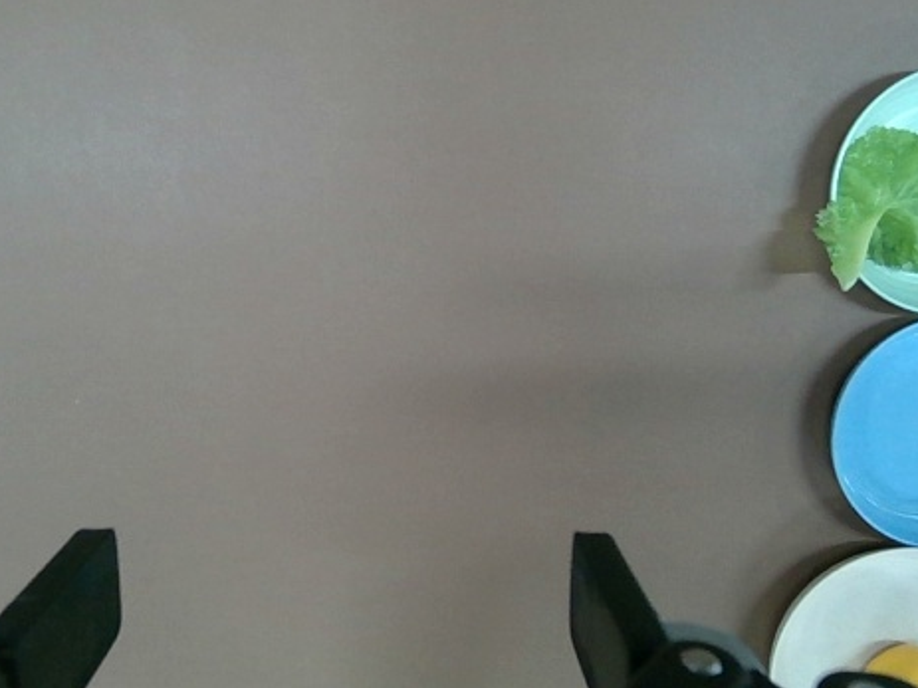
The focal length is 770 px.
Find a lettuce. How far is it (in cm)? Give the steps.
Pixel: (909, 209)
Endpoints: (889, 127), (914, 269)
Span in pixels = √((914 − 889)² + (269 − 127)²) = 144 px
Real span ≈ 11.7 cm
Distance from the camera = focal length × real span ÷ span in pixels = 770 × 11.7 ÷ 144 = 62.6 cm
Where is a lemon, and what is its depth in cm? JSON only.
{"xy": [917, 665], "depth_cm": 65.6}
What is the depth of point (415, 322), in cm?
63.2
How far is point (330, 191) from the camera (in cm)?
62.0
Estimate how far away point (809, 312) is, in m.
0.637
